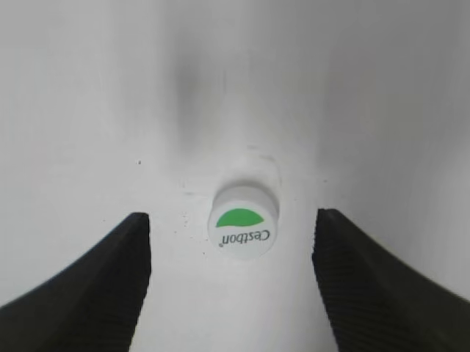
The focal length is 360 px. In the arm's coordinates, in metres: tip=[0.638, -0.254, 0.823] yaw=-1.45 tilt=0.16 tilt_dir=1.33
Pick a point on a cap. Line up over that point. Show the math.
Cap: at (242, 226)
Where the gripper would land: (244, 192)
Gap right in the image ≈ 0.000 m
Gap up in the image ≈ -0.015 m
Image right, in the arm's axes = (cos(yaw), sin(yaw)) = (cos(-1.45), sin(-1.45)) = (0.121, -0.993)
Image up, in the arm's axes = (-sin(yaw), cos(yaw)) = (0.993, 0.121)
Move = gap right × image right + gap up × image up = 0.000 × (0.121, -0.993) + (-0.015) × (0.993, 0.121) = (-0.015, -0.002) m
New position = tip + move = (0.638, -0.254) + (-0.015, -0.002) = (0.623, -0.256) m
Distance to move = √((-0.015)² + (-0.002)²) = 0.015 m
Lined up to begin with (within 0.02 m)? 0.015 < 0.02, so yes
